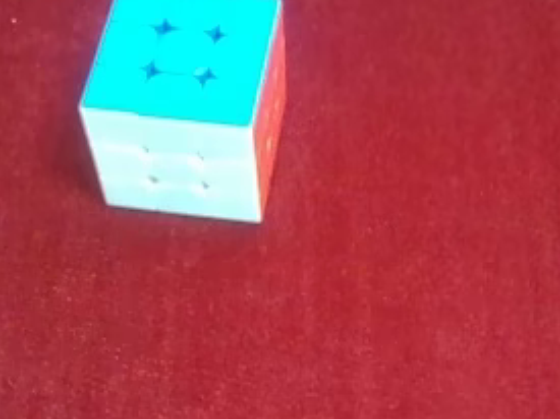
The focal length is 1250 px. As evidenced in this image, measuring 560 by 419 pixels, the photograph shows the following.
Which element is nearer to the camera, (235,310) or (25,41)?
(235,310)

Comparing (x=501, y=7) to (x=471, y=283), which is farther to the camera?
(x=501, y=7)

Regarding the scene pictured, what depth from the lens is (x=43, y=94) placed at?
0.460 m

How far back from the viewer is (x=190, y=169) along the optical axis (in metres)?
0.404

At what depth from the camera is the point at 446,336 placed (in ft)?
1.311

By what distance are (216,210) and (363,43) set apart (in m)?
0.094

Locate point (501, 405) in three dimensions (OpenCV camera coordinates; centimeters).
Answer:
(6.9, 6.1, 38.6)

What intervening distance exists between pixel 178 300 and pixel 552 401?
0.124 metres

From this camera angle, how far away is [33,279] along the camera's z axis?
1.366 ft

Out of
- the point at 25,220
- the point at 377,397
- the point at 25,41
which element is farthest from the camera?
the point at 25,41

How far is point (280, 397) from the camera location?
0.390 metres

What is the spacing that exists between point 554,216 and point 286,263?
3.65 inches

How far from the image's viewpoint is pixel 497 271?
0.412m

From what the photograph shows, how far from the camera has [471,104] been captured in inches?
17.77

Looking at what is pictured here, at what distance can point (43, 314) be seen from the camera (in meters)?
0.409

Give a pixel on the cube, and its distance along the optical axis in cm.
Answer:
(180, 100), 38.5 cm

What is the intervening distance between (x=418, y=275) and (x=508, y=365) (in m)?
0.042

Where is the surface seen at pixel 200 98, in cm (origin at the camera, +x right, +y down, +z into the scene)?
(-2.5, -3.4, 38.5)
